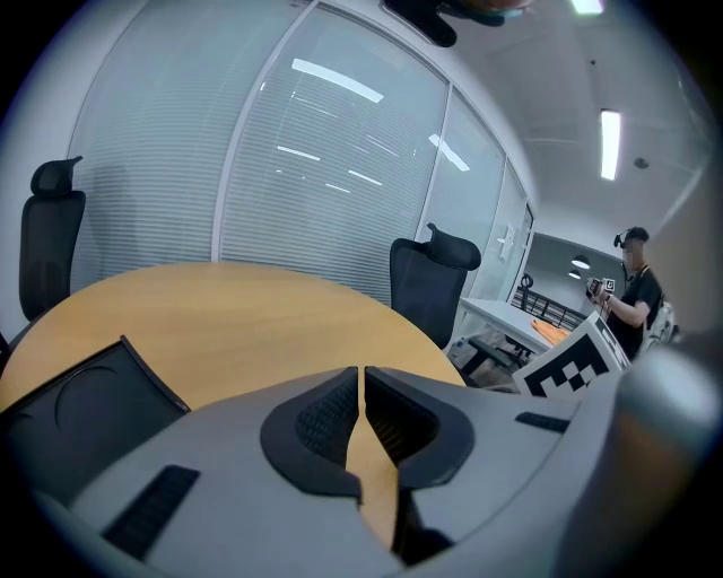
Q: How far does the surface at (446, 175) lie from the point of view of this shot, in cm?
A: 95.1 cm
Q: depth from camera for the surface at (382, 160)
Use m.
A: 0.742 m
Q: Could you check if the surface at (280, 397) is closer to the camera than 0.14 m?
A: yes
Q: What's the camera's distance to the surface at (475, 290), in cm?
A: 169.3 cm
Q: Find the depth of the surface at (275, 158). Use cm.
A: 54.8 cm
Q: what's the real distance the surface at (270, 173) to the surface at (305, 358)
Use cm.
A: 70.9 cm
